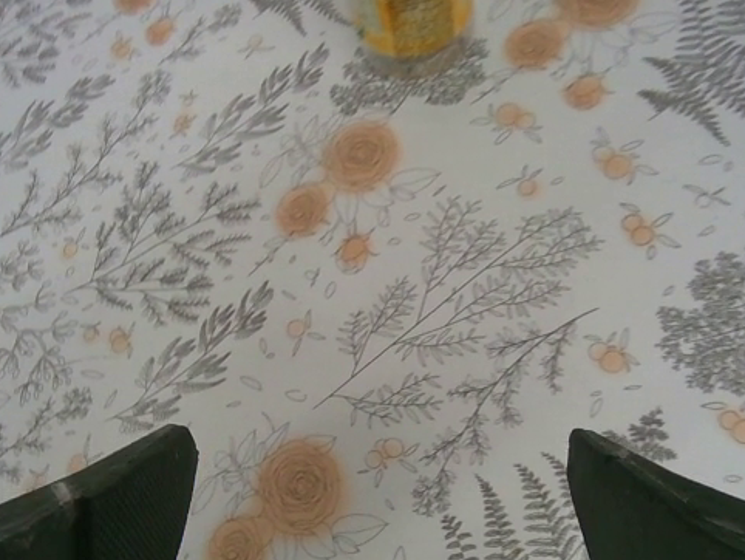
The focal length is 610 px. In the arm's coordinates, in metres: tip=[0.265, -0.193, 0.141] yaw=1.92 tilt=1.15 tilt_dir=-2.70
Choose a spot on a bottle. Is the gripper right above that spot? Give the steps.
Bottle: at (411, 30)
Spot straight below the gripper: (439, 482)
Offset right in the picture ≈ -0.002 m
Offset up in the picture ≈ 0.208 m
Picture right, in the arm's axes = (cos(yaw), sin(yaw)) = (cos(1.92), sin(1.92)) = (-0.342, 0.940)
Picture up, in the arm's axes = (-sin(yaw), cos(yaw)) = (-0.940, -0.342)
Move = offset right * picture right + offset up * picture up = -0.002 * (-0.342, 0.940) + 0.208 * (-0.940, -0.342) = (-0.195, -0.073) m
New position = tip + move = (0.265, -0.193) + (-0.195, -0.073) = (0.070, -0.266) m
Length of the move = sqrt((-0.195)^2 + (-0.073)^2) = 0.208 m
Lined up (within 0.02 m)? 0.208 >= 0.02, so no
